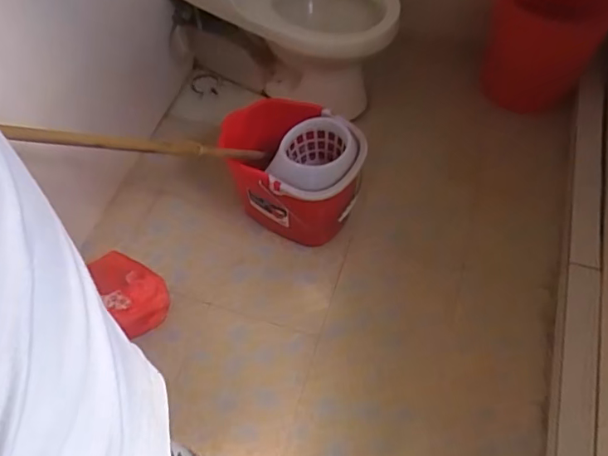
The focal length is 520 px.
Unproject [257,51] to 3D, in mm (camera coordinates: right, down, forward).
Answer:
(-144, -543, 1586)

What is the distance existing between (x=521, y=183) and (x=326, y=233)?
2.093 feet

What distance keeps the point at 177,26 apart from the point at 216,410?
1.14 meters

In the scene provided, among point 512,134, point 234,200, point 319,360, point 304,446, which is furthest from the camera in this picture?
point 512,134

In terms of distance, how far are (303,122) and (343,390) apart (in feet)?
2.23

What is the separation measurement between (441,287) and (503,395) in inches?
11.86

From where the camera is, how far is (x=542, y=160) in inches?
65.85

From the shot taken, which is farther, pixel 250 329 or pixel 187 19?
pixel 187 19

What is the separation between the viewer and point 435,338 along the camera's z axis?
1346 mm

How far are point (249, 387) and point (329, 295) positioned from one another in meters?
0.32

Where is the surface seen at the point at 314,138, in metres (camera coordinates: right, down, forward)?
(0.027, -0.232, 1.349)

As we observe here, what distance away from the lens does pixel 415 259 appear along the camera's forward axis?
56.79 inches

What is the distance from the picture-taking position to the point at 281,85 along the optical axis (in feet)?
6.45

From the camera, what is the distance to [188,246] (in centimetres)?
143.7

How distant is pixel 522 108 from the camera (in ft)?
5.81

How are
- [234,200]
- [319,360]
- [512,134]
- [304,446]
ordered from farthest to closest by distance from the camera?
1. [512,134]
2. [234,200]
3. [319,360]
4. [304,446]

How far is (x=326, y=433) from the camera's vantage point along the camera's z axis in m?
1.21

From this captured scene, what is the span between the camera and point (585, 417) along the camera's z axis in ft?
4.10

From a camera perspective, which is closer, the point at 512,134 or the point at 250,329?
the point at 250,329

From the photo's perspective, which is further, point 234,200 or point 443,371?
point 234,200

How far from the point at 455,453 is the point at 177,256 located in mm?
850

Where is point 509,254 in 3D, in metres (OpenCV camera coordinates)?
(0.564, 0.072, 1.464)

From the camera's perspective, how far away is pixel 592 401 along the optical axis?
1271 millimetres
